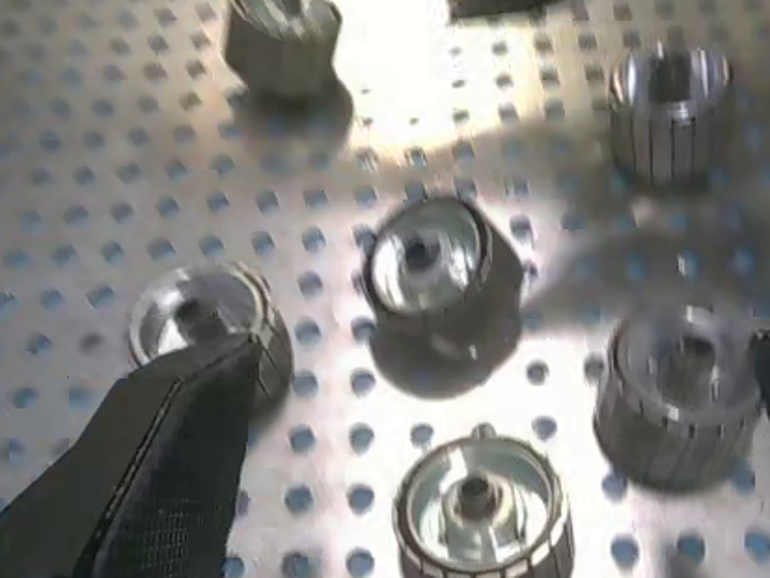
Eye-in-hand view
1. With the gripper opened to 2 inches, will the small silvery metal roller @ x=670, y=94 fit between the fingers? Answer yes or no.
yes
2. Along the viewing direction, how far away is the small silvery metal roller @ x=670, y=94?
8.2 inches
